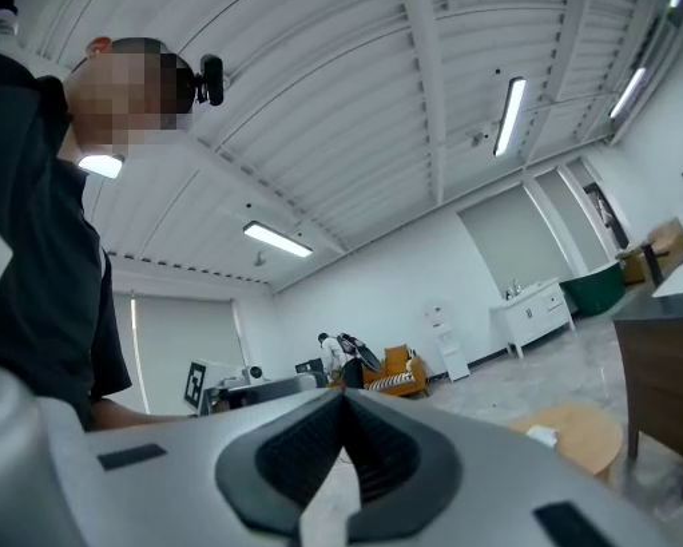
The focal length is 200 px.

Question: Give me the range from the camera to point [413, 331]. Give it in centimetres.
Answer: 316 cm

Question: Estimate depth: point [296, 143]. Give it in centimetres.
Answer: 170 cm

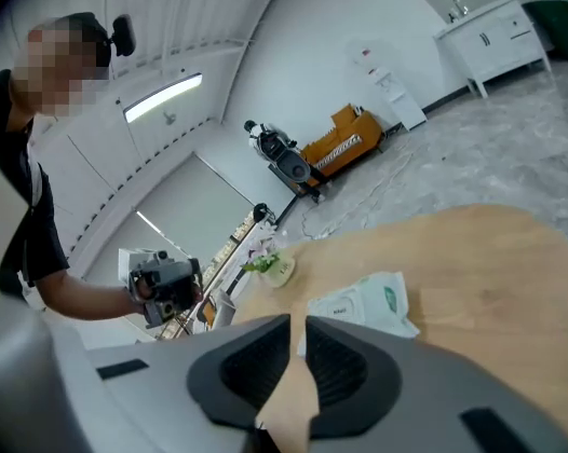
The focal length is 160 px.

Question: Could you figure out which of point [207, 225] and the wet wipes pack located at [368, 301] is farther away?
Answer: Point [207, 225]

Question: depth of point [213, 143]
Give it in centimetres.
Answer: 342 cm

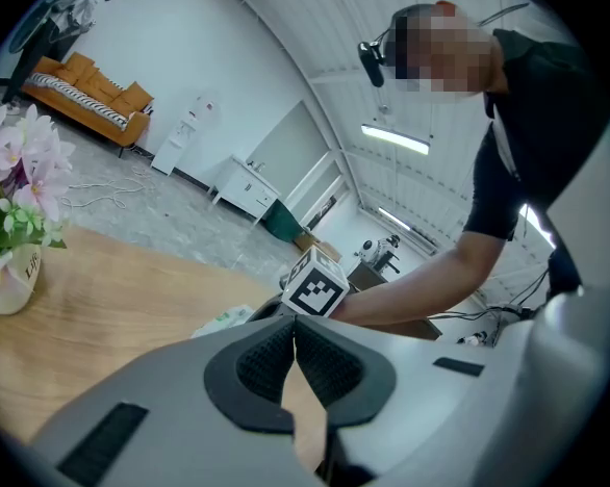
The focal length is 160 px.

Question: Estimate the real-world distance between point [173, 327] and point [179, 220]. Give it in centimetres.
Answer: 139 cm

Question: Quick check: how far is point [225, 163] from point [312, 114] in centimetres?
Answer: 205 cm

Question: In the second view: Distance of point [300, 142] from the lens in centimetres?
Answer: 304 cm

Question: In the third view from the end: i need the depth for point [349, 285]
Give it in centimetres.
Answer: 378 cm

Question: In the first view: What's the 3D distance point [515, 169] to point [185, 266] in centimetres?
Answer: 573 cm

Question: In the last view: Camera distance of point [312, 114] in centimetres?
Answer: 271 cm

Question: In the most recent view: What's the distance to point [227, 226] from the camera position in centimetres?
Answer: 191 cm

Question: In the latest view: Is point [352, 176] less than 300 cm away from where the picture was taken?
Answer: No

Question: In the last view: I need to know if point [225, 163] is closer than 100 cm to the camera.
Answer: No

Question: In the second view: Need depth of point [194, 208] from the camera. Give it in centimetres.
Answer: 314 cm

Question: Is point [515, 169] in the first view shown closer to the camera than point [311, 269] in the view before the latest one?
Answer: No

